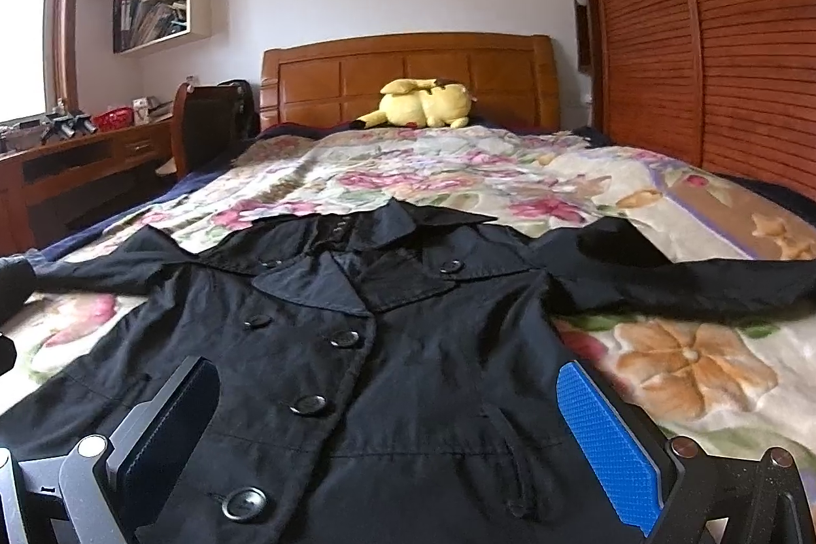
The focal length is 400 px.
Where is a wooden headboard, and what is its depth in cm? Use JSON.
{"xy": [323, 84], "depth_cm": 177.9}
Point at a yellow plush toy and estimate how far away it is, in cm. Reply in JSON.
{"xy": [436, 102], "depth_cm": 151.2}
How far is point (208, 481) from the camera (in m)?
0.17
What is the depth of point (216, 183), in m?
1.13
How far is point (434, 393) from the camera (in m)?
0.25
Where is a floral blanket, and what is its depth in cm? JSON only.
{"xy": [705, 388], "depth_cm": 21.0}
